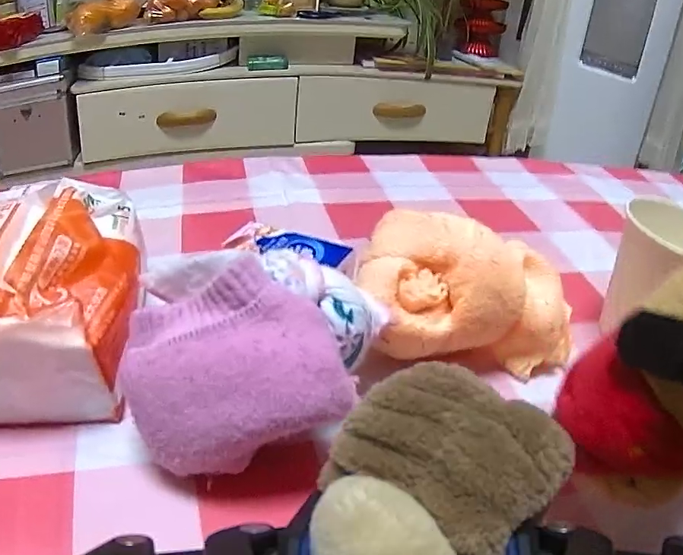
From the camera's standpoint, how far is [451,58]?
1.391 meters

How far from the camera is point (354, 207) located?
399 mm

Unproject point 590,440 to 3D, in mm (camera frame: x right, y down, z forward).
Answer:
(71, 45, 146)

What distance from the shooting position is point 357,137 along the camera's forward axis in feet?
4.451

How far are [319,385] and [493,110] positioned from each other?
1369 millimetres

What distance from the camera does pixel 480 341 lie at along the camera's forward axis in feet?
0.786

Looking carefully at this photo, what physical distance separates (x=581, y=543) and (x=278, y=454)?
0.151m

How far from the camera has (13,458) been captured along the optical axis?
0.203m

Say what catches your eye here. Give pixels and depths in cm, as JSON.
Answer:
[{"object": "brown plush", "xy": [438, 482], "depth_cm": 10.8}]

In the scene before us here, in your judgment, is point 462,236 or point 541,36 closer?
point 462,236

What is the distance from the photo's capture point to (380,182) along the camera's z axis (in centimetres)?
44.0

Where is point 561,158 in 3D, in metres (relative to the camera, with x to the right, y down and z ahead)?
(0.567, -0.330, 1.402)

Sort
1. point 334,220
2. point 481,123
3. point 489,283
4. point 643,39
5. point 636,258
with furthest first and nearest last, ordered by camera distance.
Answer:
point 481,123 > point 643,39 > point 334,220 > point 636,258 > point 489,283

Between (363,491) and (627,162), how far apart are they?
58.69 inches

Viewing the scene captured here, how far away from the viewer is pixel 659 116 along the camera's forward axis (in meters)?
1.273

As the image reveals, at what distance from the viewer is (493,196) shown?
43.8cm

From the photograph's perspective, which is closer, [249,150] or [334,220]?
[334,220]

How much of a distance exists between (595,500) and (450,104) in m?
1.285
